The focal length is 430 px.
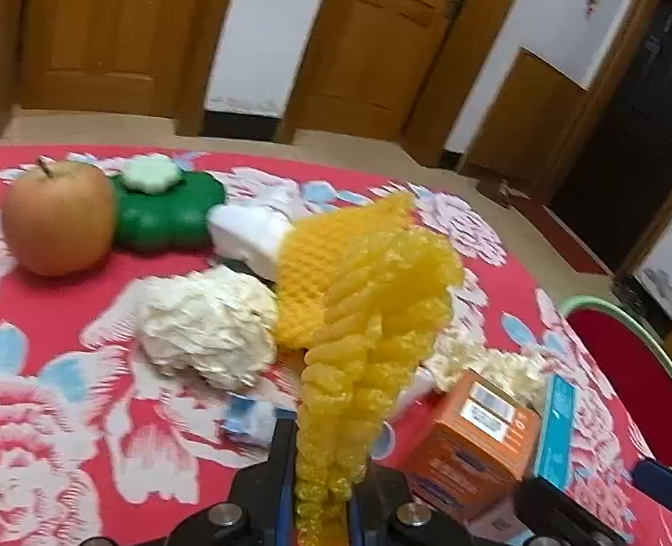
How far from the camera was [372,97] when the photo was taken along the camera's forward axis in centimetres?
223.7

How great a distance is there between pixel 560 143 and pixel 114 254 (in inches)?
116.77

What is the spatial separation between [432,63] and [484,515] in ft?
8.242

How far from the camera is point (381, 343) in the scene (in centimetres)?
8.2

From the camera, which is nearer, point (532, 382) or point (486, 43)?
point (532, 382)

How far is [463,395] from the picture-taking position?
0.561 ft

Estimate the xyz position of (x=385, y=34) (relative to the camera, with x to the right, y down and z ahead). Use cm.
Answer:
(26.0, -126.0, 197.9)

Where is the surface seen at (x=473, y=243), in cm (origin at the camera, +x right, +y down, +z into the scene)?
(14.1, -3.2, 42.4)

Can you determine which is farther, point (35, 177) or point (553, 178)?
point (553, 178)

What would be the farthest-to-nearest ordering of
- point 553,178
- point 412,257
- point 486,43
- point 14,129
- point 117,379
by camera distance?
1. point 553,178
2. point 486,43
3. point 14,129
4. point 117,379
5. point 412,257

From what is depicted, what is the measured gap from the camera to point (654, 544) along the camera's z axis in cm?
18.9

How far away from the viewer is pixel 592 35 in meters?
2.050

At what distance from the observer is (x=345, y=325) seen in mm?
84

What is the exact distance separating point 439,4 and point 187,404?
2.442 metres

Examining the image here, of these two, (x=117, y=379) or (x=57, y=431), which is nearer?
(x=57, y=431)

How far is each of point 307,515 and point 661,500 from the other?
7.79 inches

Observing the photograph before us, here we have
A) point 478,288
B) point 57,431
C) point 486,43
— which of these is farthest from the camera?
point 486,43

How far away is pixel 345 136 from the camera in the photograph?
7.568 feet

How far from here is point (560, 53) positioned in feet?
6.844

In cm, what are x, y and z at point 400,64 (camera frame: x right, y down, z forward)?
(35.7, -116.8, 215.3)

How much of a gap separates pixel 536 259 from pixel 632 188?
1.063 m

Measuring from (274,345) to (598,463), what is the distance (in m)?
0.238

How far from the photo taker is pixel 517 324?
0.333 metres
